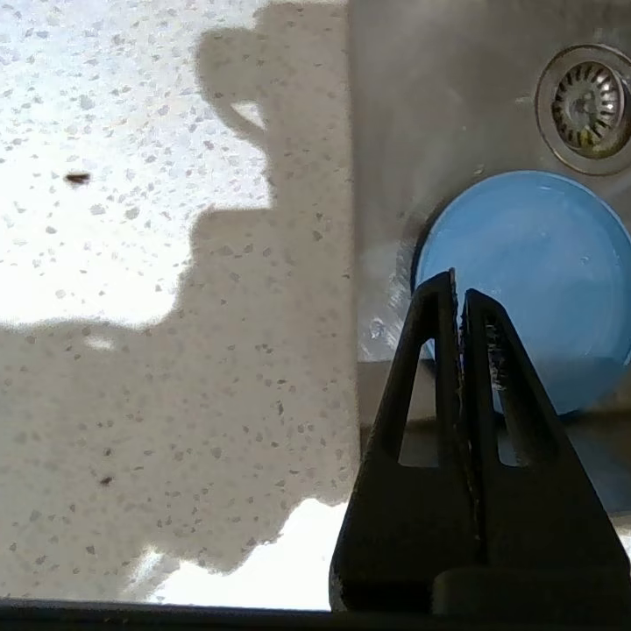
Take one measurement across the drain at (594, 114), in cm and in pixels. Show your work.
Actual size ≈ 11.6 cm
Endpoints: (594, 45), (594, 173)
Size in pixels = 173 − 45 = 128 px
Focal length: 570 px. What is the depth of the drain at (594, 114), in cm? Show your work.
Distance from the camera = focal length × actual size / size in pixels = 570 × 11.6 / 128 = 51.7 cm
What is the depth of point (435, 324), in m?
0.12
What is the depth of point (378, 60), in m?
0.47
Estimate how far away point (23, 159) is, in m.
0.21
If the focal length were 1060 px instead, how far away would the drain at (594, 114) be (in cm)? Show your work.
Distance from the camera = focal length × actual size / size in pixels = 1060 × 11.6 / 128 = 96.1 cm
